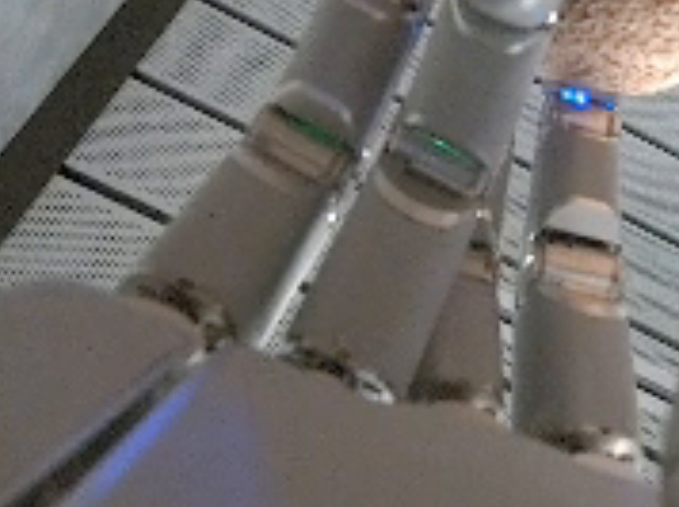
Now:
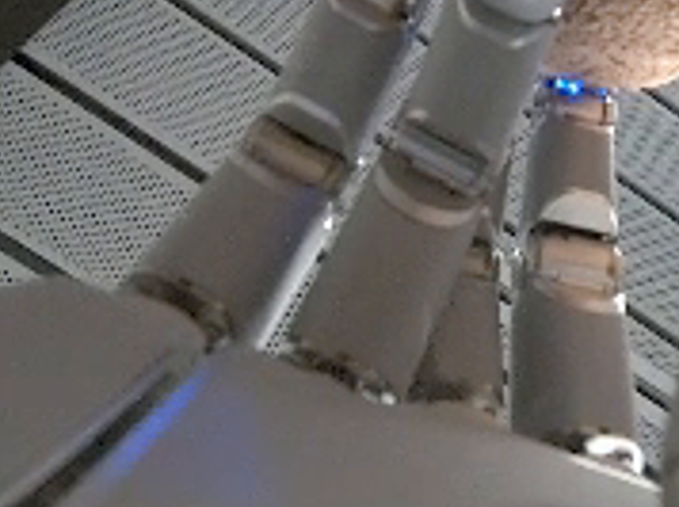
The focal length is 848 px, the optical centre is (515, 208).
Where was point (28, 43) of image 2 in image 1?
[69, 156]
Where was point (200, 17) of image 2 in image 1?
[210, 112]
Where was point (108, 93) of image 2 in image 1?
[142, 189]
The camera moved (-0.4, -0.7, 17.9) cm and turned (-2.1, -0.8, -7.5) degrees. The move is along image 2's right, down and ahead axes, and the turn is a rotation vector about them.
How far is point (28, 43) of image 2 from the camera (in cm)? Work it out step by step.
Same point in image 1: (69, 156)
Lens distortion: small, but non-square pixels can throw off triangulation
Depth by eye ≈ 110.6 cm
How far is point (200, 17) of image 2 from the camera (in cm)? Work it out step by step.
Same point in image 1: (210, 112)
Lens distortion: small, but non-square pixels can throw off triangulation
Depth by eye ≈ 122.5 cm
